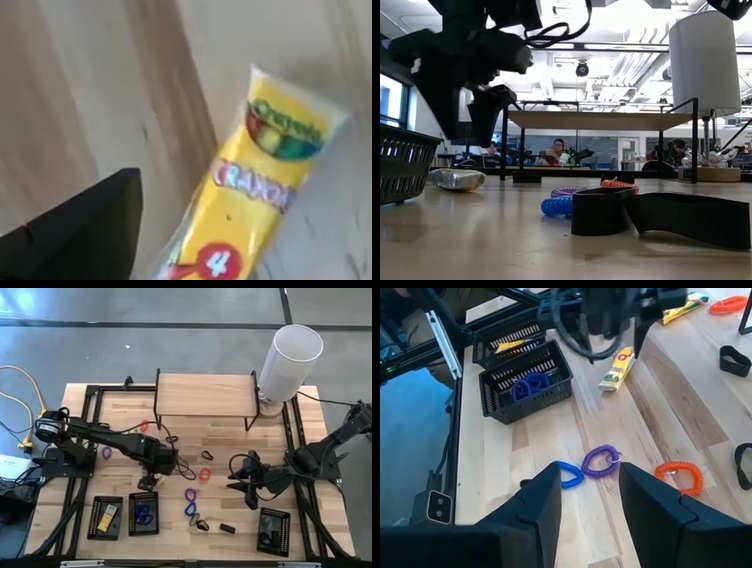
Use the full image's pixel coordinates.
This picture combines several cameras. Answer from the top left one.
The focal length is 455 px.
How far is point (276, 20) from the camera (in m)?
0.156
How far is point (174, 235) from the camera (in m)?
0.157
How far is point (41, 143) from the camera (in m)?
0.161
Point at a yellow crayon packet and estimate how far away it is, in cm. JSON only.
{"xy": [234, 207], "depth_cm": 14.2}
